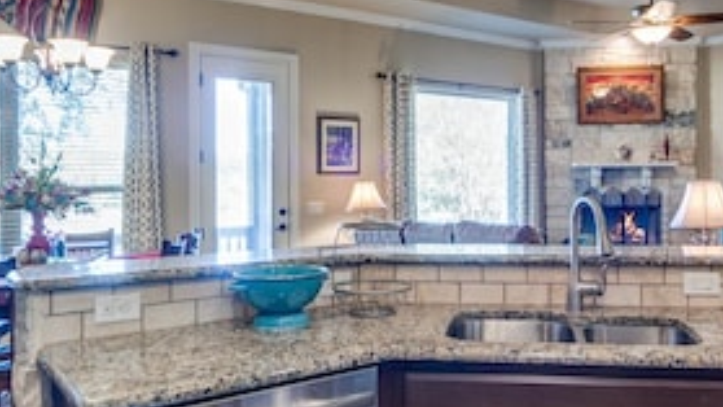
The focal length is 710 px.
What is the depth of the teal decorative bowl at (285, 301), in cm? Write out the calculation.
Opposite edges: (229, 286), (325, 286)
Real size ~ 28.3 cm
Size in the image = 325 - 229 = 96 px
Distance = focal length * real size / size in the image = 710 * 28.3 / 96 = 209.3 cm
